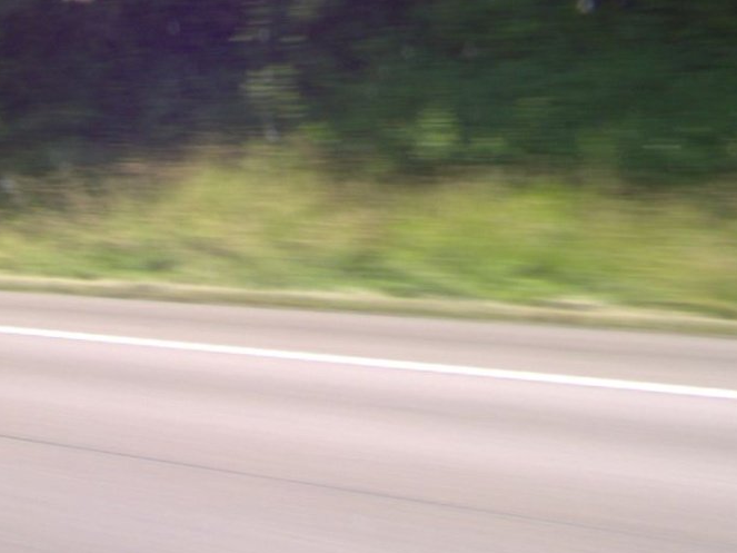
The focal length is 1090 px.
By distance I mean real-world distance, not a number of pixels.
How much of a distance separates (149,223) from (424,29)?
6819mm

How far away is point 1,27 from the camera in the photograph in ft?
77.7

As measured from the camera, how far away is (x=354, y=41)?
71.5ft

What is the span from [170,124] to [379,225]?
6205 mm

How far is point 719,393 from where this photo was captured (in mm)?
8664

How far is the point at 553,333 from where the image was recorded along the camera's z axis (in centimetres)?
1179

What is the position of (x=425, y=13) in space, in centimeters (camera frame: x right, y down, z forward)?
(106, -481, 2102)

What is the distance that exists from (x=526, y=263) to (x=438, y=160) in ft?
10.3

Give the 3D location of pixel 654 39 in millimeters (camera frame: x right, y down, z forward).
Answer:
(4931, -4023, 20053)

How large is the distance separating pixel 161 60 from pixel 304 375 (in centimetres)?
1530

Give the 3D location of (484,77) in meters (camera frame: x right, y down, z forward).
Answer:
(2.01, -3.41, 19.84)

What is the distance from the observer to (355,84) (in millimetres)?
21006

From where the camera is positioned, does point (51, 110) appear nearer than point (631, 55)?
No

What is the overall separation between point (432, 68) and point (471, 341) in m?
10.6

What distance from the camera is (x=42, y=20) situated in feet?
78.7

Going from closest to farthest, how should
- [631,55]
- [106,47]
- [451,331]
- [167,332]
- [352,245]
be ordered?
[167,332] < [451,331] < [352,245] < [631,55] < [106,47]

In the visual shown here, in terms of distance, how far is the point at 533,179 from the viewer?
17.7 metres

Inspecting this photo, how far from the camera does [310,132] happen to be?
19.4m

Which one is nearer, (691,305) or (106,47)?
(691,305)

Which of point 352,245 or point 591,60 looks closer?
point 352,245

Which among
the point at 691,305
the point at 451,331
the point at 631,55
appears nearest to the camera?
the point at 451,331

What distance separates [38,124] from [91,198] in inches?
152

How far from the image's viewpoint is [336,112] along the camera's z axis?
67.2 ft
